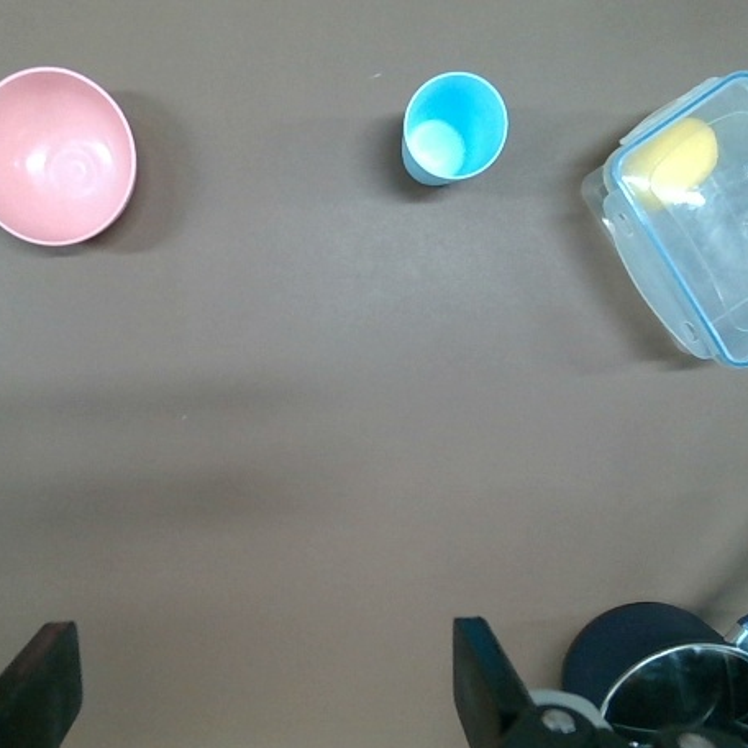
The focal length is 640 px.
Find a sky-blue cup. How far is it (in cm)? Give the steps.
Pixel: (455, 132)
Endpoints: (455, 72), (455, 181)
Span in pixels = 181 − 72 = 109 px
Actual span ≈ 9.1 cm
Distance from the camera = focal length × actual span ÷ span in pixels = 640 × 9.1 ÷ 109 = 53.4 cm
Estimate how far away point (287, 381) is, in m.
0.571
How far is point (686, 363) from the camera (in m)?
0.566
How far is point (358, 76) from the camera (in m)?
0.535
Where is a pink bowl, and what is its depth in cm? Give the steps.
Pixel: (50, 146)
Endpoints: (50, 68), (50, 245)
Span in pixels = 245 − 68 = 177 px
Actual span ≈ 13.6 cm
Distance from the camera = focal length × actual span ÷ span in pixels = 640 × 13.6 ÷ 177 = 49.2 cm
